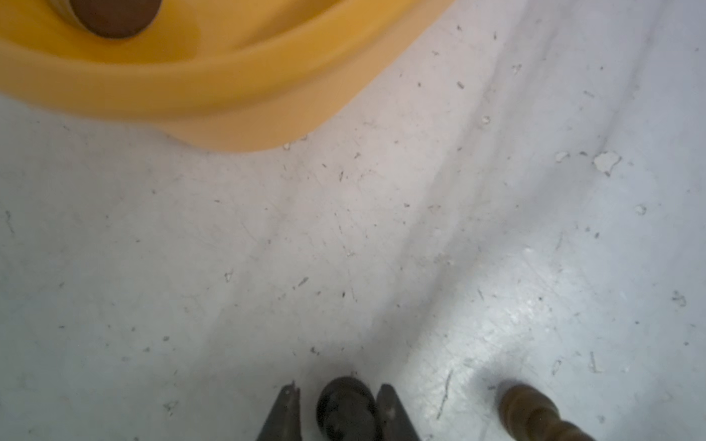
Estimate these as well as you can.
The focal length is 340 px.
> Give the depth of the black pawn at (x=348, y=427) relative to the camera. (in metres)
Approximately 0.088 m.
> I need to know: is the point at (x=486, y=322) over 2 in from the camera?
Yes.
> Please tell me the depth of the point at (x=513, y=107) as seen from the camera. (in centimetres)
Around 11.3 cm.
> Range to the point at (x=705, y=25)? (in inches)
It's 4.9 in away.
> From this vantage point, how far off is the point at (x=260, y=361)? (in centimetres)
Roughly 9.9 cm.
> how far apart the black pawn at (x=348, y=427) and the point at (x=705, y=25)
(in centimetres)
Somewhere around 17.0 cm.
